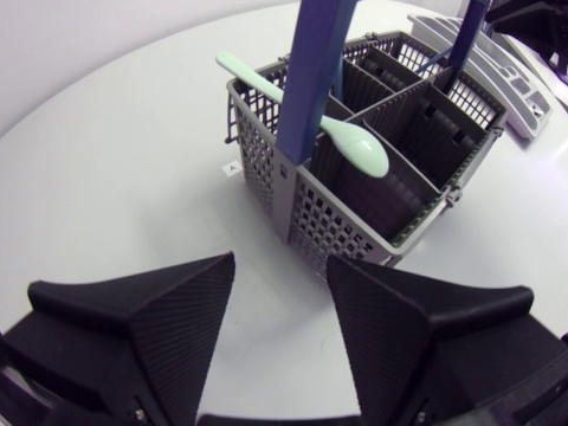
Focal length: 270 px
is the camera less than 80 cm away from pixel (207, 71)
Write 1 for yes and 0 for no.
1
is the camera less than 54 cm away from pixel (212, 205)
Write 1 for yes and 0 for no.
1
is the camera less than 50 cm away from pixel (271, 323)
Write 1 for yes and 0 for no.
1
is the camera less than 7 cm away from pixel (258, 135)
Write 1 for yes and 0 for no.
0
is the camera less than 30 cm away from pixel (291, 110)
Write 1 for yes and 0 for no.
1
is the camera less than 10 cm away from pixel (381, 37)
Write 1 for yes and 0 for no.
0
